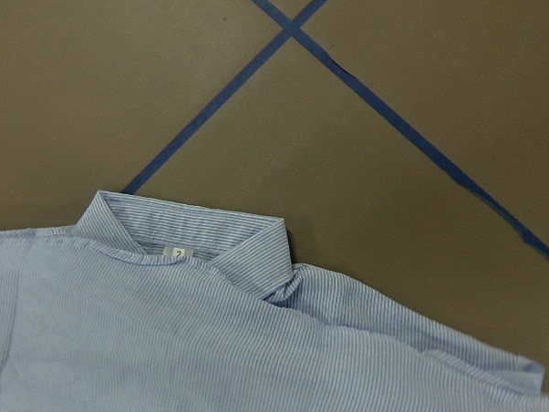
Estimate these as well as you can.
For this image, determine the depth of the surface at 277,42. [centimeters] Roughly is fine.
It's roughly 37 cm from the lens.
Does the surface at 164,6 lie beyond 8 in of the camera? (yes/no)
Yes.
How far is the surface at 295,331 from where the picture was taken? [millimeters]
Roughly 320 mm from the viewpoint.
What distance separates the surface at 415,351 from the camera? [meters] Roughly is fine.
That's 0.31 m.
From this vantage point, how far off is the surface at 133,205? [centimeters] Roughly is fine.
About 36 cm.
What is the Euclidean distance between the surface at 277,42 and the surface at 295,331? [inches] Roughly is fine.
I'd say 10 in.
